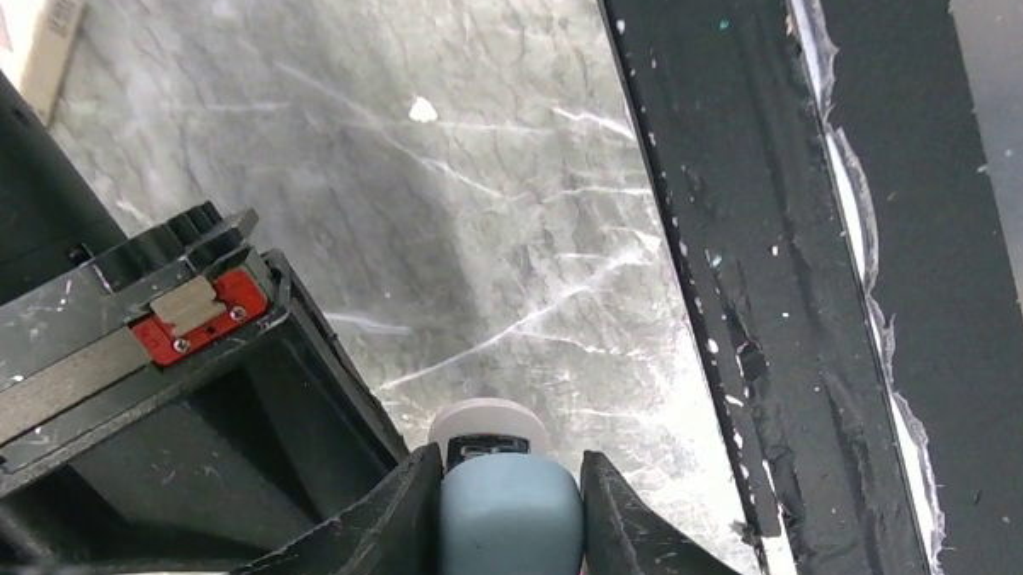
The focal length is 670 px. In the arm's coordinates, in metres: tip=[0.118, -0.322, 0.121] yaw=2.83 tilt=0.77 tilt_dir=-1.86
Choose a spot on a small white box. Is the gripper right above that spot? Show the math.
Small white box: at (40, 11)
Spot straight below the gripper: (516, 464)
Gap right in the image ≈ -0.170 m
Gap up in the image ≈ 0.135 m
Image right, in the arm's axes = (cos(yaw), sin(yaw)) = (cos(2.83), sin(2.83)) = (-0.952, 0.307)
Image up, in the arm's axes = (-sin(yaw), cos(yaw)) = (-0.307, -0.952)
Move = gap right × image right + gap up × image up = -0.170 × (-0.952, 0.307) + 0.135 × (-0.307, -0.952) = (0.120, -0.181) m
Target = tip + move = (0.118, -0.322) + (0.120, -0.181) = (0.238, -0.503) m
Length of the move = √(0.120² + (-0.181)²) = 0.217 m
Lined up (within 0.02 m)? 0.217 ≥ 0.02, so no
